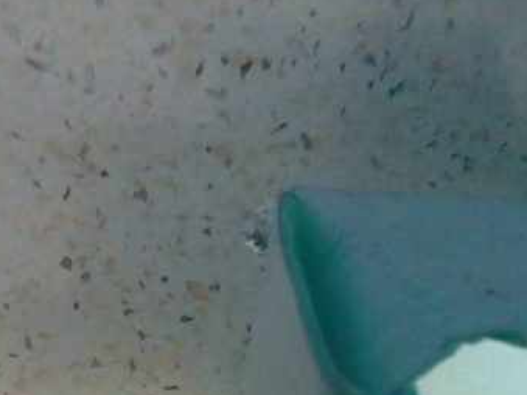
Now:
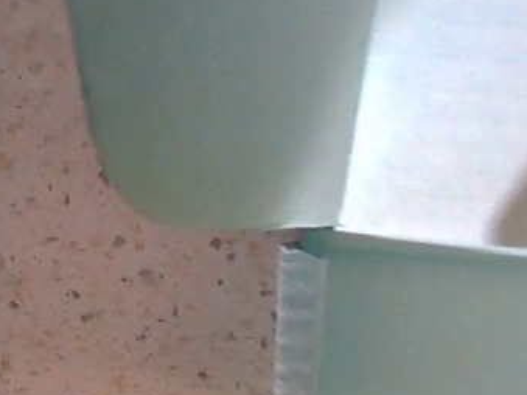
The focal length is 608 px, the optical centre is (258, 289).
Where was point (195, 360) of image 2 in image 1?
[57, 393]
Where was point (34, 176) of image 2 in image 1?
out of view
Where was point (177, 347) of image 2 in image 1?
[36, 382]
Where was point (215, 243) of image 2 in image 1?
[65, 263]
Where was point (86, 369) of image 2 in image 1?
out of view
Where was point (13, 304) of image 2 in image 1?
out of view
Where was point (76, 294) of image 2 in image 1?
out of view
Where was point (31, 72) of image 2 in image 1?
out of view
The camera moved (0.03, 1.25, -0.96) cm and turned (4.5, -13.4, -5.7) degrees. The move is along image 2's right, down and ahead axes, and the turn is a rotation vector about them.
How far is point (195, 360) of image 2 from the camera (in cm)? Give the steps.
In image 1: (57, 393)
Lens distortion: small
Without the rotation = (57, 393) rotated by (-4.5, 13.4, 5.7) degrees = (193, 424)
Parallax in y = 424 - 360 = 64 px
Pixels from centre = 424 - 289 = 135 px
Depth = (focal length * move down - pixels from centre * move ahead) / parallax = (608 * 1.25 - 135 * (-0.96)) / 64 = (760 - (-129.6)) / 64 = 889.6 / 64 = 13.9 cm
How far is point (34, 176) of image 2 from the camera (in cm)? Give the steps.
In image 1: out of view, so can't triangulate
Depth by eye: about 13.5 cm
